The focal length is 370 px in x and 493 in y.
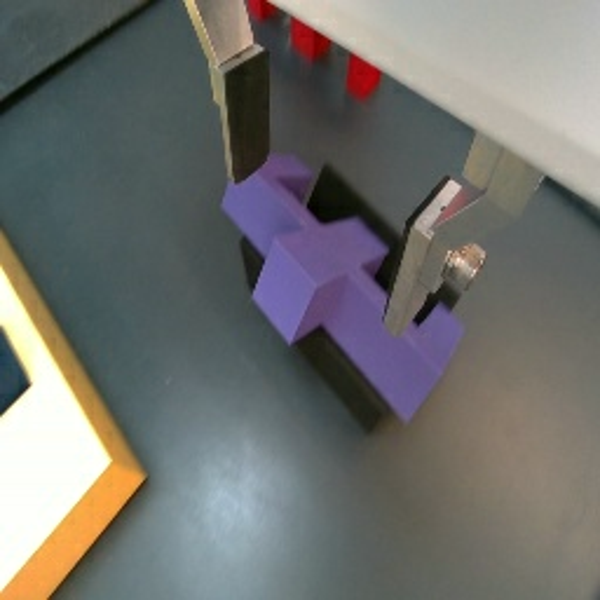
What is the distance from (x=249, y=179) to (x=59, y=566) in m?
0.200

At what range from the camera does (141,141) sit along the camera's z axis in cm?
33.6

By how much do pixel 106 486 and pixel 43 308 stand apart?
129 mm

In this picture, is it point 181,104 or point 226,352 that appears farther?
point 181,104

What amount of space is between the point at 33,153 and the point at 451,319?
14.57 inches

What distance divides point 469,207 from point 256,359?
190mm

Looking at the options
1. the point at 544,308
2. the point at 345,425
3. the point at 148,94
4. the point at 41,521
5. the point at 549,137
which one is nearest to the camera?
the point at 549,137

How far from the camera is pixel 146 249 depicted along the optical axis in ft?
0.975

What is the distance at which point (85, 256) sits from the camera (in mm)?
295

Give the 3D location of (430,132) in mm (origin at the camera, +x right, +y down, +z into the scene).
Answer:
(126, -117, 335)

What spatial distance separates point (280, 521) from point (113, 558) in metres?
0.103

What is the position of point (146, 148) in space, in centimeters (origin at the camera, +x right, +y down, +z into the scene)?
(-13.4, -10.5, 33.3)

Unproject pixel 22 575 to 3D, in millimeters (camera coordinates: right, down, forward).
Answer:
(-133, 101, 179)

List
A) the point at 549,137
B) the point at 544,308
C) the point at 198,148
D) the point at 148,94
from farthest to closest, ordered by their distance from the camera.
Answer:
the point at 148,94
the point at 198,148
the point at 544,308
the point at 549,137

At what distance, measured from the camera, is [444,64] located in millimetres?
64

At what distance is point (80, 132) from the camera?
34.1 cm

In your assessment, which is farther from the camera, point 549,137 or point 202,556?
point 202,556

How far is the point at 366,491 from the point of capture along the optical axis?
23.4 cm

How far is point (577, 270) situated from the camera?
0.937ft

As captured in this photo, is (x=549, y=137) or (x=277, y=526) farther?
(x=277, y=526)

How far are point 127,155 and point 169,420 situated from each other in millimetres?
191

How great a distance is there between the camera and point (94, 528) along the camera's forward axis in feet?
0.700

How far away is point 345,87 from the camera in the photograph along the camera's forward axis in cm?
35.5
